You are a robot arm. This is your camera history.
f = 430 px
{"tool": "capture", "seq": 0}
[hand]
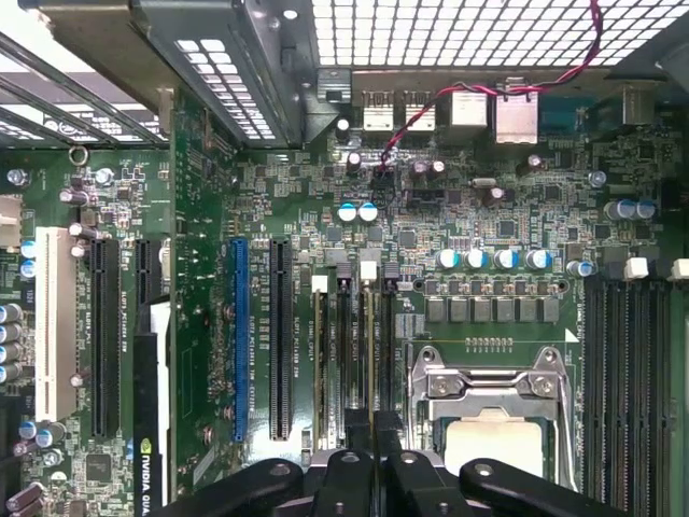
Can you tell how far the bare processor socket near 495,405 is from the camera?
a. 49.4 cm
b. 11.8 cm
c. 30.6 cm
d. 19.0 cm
d

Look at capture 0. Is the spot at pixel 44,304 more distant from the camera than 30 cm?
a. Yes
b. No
b

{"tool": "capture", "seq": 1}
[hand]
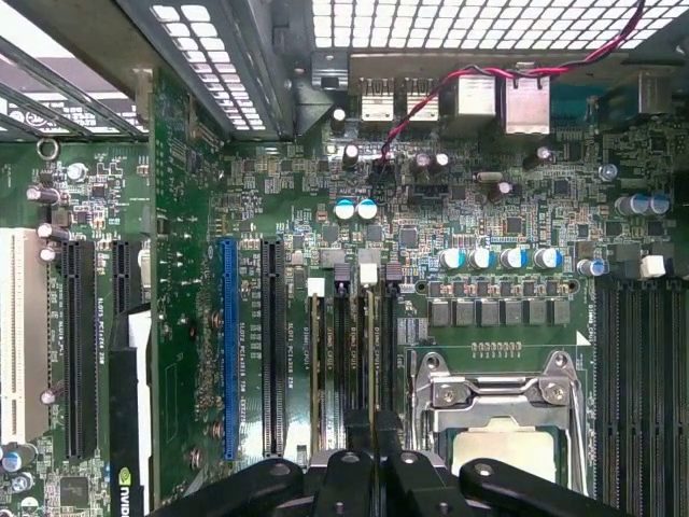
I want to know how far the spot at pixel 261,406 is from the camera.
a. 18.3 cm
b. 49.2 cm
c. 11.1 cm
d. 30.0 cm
a

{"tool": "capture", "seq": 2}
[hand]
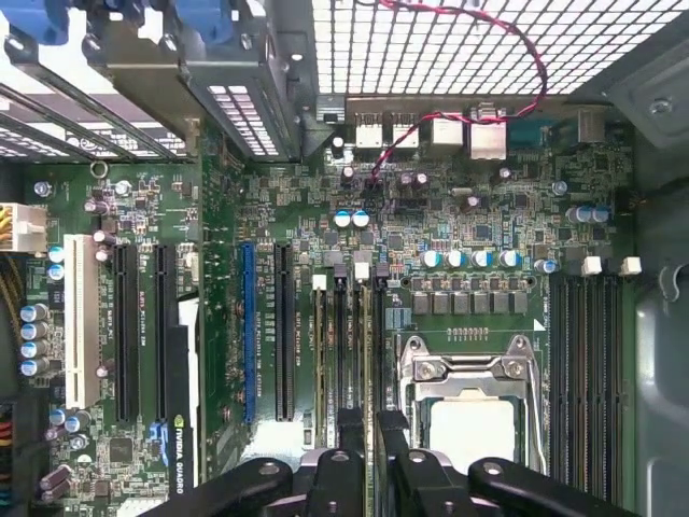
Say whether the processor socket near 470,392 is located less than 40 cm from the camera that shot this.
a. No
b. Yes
b

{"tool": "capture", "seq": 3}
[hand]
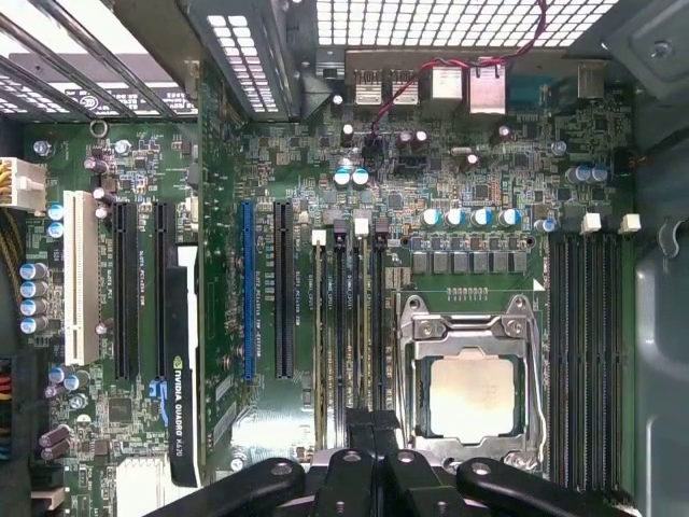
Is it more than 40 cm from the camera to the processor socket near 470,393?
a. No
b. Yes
a

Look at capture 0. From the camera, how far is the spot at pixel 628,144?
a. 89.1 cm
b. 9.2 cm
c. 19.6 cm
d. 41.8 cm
c

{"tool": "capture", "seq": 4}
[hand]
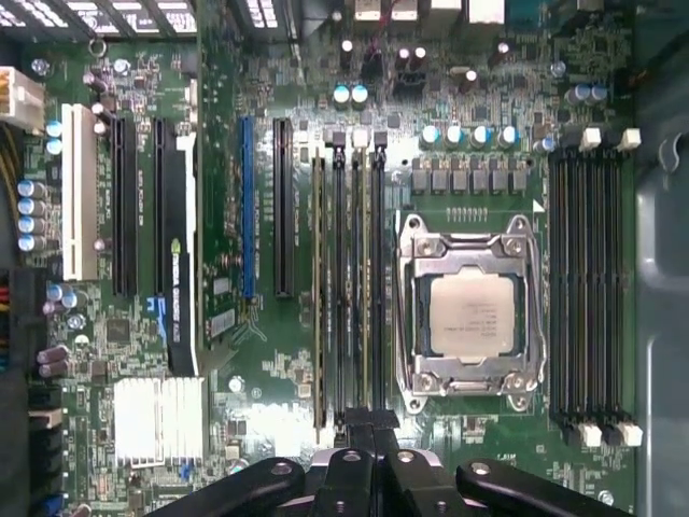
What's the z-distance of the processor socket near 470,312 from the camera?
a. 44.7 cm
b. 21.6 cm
b

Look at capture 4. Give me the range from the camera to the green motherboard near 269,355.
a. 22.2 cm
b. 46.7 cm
a

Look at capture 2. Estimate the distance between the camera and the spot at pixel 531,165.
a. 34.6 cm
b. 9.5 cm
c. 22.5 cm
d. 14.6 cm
c

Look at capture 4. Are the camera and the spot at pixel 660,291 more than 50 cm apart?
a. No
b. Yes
a

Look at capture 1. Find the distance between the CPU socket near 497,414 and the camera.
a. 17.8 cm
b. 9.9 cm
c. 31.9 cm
a

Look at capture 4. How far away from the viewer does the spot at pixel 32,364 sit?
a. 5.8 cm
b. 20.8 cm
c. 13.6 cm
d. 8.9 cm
b

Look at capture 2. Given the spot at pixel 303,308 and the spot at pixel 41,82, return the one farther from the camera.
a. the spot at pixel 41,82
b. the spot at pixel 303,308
b

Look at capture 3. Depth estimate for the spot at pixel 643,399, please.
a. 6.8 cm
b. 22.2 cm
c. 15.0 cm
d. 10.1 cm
b

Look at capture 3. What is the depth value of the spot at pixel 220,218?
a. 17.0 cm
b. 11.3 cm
a

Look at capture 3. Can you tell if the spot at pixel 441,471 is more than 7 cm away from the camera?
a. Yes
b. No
a

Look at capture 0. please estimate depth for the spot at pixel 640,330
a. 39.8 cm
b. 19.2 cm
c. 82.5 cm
b

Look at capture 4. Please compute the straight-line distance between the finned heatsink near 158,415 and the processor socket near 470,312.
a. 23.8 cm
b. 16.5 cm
b

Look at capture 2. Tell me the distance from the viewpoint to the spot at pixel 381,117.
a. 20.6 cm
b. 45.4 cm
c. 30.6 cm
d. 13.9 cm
a

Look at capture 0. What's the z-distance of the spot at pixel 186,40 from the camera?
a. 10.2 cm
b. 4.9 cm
a

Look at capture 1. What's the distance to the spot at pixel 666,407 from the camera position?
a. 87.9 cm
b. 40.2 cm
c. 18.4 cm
c

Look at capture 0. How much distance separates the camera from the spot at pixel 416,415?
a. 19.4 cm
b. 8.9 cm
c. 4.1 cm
a

